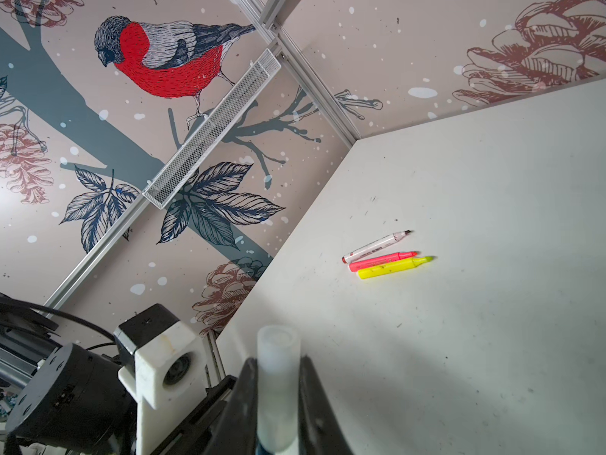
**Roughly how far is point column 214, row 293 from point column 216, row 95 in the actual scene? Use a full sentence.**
The segment joining point column 214, row 293 and point column 216, row 95 has a length of 52.5 centimetres.

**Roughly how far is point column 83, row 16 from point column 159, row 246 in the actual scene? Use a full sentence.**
The segment joining point column 83, row 16 and point column 159, row 246 has a length of 52.1 centimetres.

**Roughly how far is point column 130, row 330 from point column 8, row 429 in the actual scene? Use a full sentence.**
The segment joining point column 130, row 330 and point column 8, row 429 has a length of 12.1 centimetres.

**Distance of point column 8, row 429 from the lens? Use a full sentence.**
Point column 8, row 429 has a depth from the camera of 15.5 centimetres.

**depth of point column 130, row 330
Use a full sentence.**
From the lens, point column 130, row 330 is about 14.2 centimetres away.

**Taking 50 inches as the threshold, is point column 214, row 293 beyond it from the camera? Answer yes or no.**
no

